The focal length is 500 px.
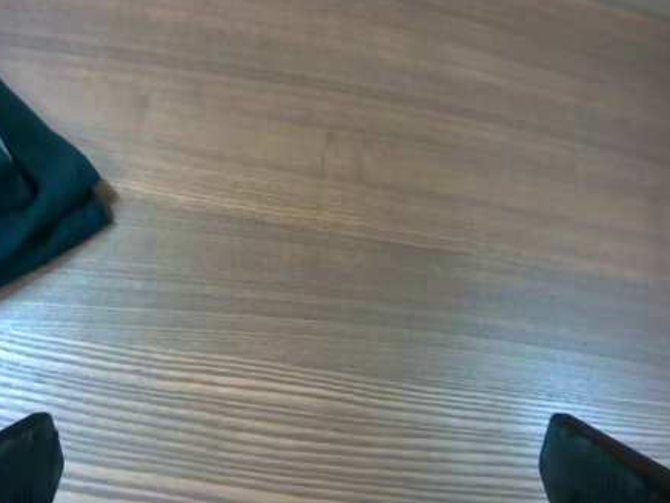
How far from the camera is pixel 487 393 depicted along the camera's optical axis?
428 mm

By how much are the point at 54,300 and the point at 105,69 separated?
210 mm

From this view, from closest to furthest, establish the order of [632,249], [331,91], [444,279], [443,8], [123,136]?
1. [123,136]
2. [444,279]
3. [331,91]
4. [632,249]
5. [443,8]

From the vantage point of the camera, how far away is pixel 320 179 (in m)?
0.453

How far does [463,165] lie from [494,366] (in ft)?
0.645

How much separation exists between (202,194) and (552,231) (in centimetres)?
34.1

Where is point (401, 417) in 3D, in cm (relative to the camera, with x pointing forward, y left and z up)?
(39.9, -5.3, -13.3)

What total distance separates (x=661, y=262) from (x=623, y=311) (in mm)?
84

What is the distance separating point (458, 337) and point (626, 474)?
0.372 metres

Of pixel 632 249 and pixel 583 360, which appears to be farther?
pixel 632 249

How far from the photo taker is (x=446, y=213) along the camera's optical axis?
479 mm

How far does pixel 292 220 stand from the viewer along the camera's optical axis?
16.95 inches

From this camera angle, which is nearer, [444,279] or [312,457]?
[312,457]

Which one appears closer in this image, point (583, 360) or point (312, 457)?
point (312, 457)

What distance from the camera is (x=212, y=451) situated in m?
0.351

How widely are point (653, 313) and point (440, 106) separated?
29.5 cm

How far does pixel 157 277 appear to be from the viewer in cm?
38.1

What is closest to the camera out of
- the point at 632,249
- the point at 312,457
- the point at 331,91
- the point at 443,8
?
the point at 312,457

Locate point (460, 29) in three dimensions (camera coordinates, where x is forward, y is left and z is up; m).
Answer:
(0.568, -0.139, 0.246)

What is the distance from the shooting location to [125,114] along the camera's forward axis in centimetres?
41.9

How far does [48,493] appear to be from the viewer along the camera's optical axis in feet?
0.288

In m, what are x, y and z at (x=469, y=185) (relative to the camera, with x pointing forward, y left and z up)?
(0.498, -0.130, 0.064)

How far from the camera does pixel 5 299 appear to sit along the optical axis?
13.54 inches
